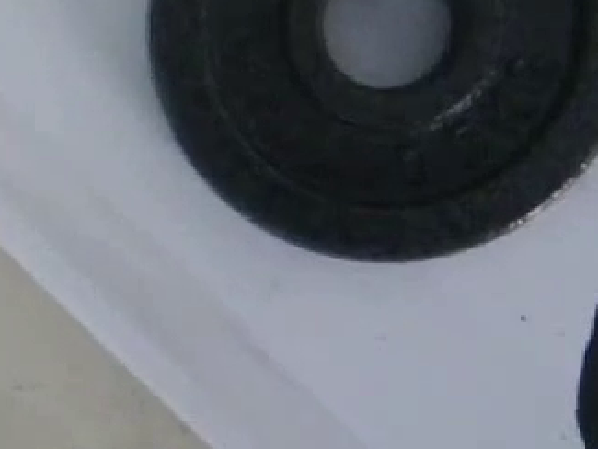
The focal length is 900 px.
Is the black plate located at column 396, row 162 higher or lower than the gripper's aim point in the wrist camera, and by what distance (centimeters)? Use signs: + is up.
+0.6
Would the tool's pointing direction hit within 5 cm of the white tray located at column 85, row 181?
yes
